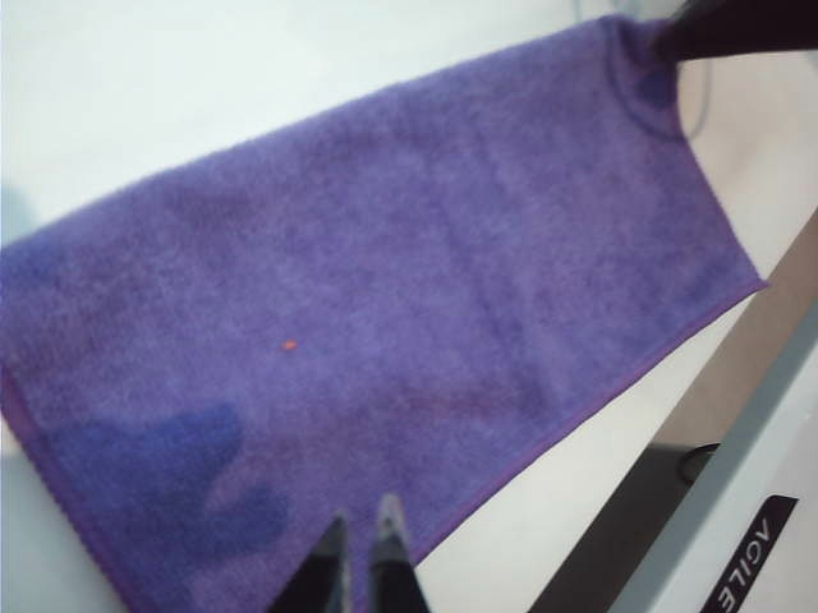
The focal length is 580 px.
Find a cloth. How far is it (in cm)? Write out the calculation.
Pixel: (387, 294)
Edge pixels: (295, 125), (453, 527)
Size in pixels = √((453 − 295)² + (527 − 125)²) = 432 px
True size ≈ 15.4 cm
Depth = focal length × true size ÷ size in pixels = 580 × 15.4 ÷ 432 = 20.7 cm
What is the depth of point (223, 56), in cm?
18.5
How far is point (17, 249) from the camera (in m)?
0.151
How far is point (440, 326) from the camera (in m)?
0.216
